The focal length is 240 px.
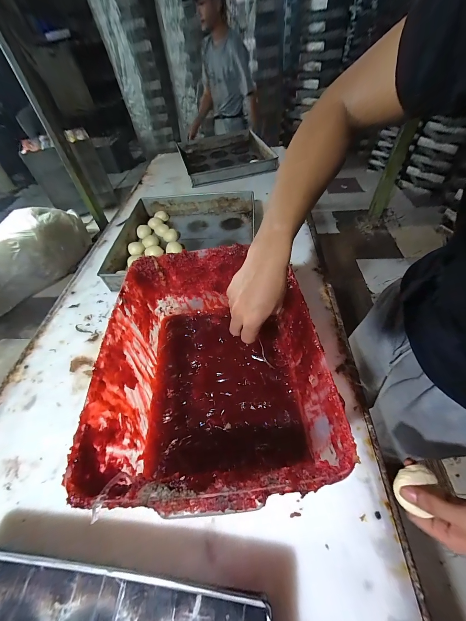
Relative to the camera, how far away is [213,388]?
436 millimetres

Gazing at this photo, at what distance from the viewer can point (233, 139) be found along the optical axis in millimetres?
1292

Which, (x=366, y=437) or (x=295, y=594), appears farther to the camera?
(x=366, y=437)

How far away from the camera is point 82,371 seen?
524 millimetres

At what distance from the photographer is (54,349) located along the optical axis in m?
0.567

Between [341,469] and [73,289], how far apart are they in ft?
2.541

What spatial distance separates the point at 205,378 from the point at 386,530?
33.5 centimetres

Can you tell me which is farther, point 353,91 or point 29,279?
point 29,279

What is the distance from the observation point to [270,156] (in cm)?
106.4

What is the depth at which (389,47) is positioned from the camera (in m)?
0.268

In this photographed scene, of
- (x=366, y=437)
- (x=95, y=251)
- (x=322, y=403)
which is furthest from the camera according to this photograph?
(x=95, y=251)

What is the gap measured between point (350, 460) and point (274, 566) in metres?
0.231

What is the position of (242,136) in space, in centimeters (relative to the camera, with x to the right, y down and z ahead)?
(5.1, -94.2, 130.1)

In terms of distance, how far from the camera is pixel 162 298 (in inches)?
20.18

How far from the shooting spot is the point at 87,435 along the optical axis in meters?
0.260

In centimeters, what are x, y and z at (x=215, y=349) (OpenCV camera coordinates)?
(-3.5, 7.9, 49.2)

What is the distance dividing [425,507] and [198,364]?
38.5 centimetres

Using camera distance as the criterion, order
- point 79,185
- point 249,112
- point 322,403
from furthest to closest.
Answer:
point 79,185
point 249,112
point 322,403

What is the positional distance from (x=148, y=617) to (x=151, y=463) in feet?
0.521

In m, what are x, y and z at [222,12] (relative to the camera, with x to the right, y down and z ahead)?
(-0.076, -2.092, 1.688)

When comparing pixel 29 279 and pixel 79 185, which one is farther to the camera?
pixel 79 185

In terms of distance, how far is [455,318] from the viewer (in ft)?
1.266

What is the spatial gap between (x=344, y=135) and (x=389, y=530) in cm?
52.8
